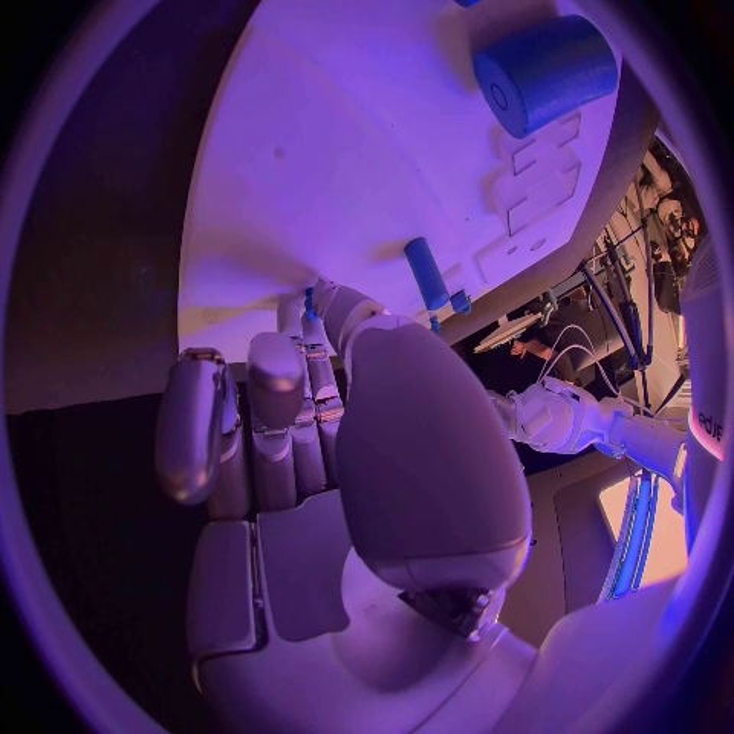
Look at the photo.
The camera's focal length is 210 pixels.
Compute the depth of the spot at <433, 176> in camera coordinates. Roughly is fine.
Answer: The spot at <433, 176> sits about 9 cm away.
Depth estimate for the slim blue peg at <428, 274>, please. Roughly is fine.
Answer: Maybe 12 cm.
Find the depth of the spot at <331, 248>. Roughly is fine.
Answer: The camera is 11 cm from the spot at <331, 248>.
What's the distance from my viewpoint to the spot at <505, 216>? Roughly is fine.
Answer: 11 cm from the camera.
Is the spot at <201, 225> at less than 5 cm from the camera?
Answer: no
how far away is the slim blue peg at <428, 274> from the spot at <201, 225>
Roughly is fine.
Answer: Best guess: 12 cm.
